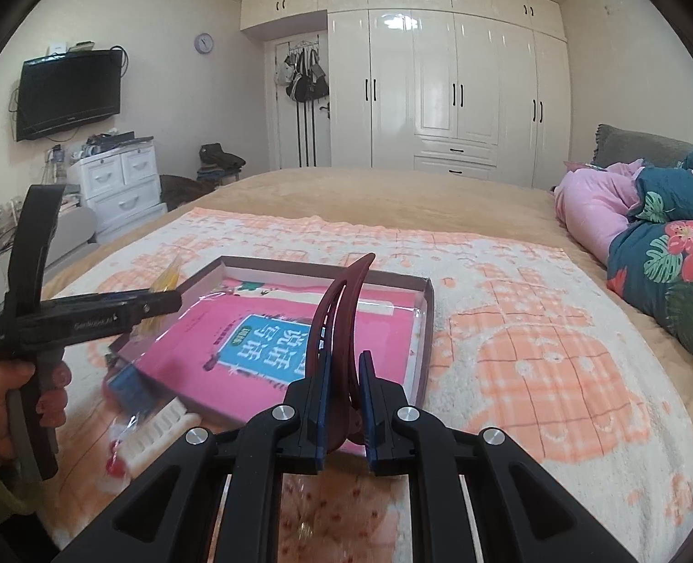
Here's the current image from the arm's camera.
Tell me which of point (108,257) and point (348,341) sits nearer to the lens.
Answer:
point (348,341)
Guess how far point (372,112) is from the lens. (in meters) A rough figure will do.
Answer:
2.25
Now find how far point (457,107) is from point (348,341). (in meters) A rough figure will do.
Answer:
2.67
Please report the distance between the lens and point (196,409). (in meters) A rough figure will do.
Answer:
0.17
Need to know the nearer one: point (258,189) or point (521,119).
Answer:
point (258,189)
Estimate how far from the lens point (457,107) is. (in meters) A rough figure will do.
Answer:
2.02
